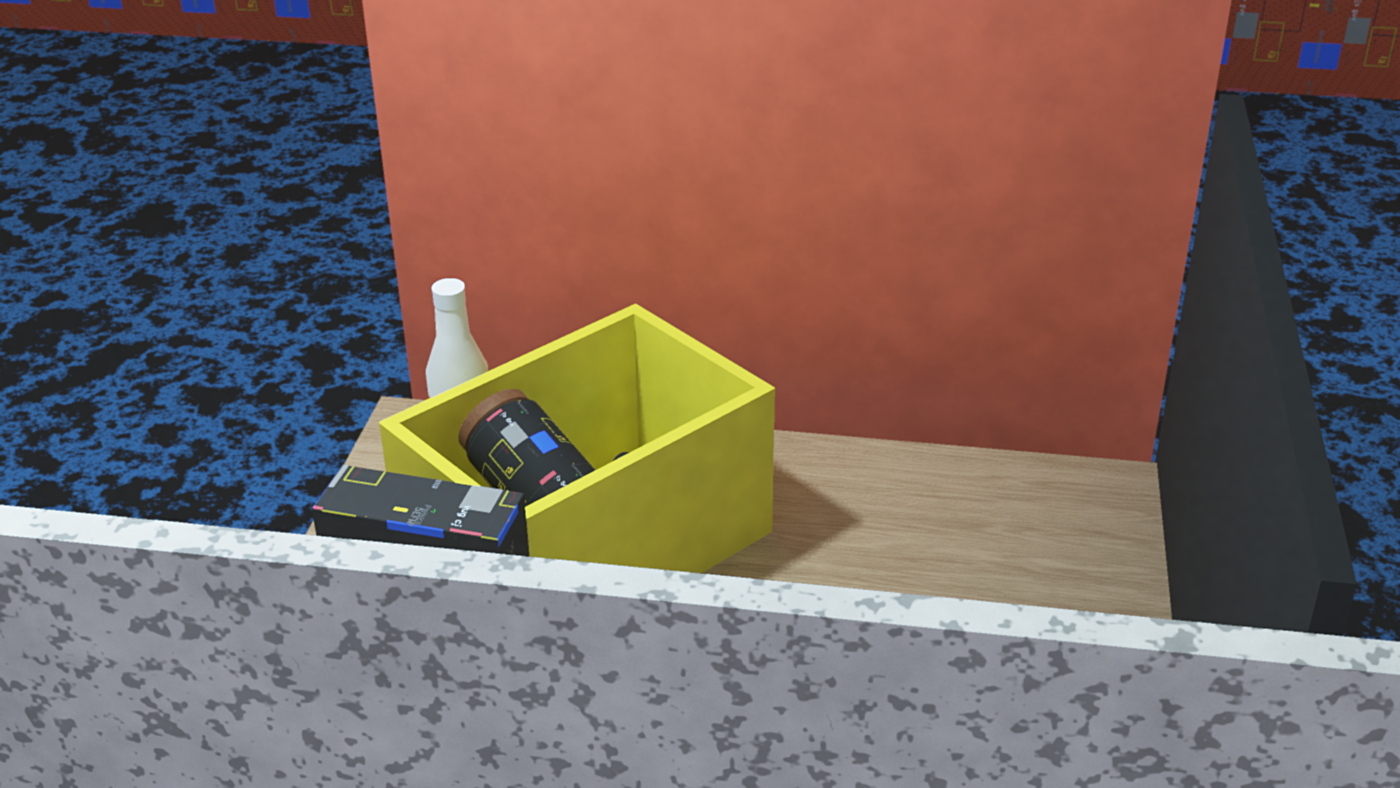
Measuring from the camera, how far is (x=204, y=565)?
77.5 cm

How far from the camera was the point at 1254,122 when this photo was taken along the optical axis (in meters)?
4.164

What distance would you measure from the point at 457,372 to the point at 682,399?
0.722 ft

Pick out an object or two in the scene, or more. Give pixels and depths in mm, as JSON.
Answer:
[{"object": "jar", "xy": [520, 447], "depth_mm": 1510}]

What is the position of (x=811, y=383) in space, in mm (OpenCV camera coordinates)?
(125, -12, 1927)

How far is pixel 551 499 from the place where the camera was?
145.1cm

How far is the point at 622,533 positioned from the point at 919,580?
296 millimetres

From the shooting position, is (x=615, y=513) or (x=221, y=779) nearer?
(x=221, y=779)

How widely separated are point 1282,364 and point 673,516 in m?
0.584

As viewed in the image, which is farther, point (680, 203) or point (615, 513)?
point (680, 203)

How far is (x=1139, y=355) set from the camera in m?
1.839

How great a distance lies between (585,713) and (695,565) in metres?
0.830

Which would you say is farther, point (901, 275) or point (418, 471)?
point (901, 275)

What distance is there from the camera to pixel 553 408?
1.674 m

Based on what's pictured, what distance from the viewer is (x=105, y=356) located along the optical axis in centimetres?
335.6

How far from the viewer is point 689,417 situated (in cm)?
169.0

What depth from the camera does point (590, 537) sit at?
149.7 cm

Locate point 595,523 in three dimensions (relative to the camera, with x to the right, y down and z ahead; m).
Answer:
(-0.091, 0.112, 1.493)
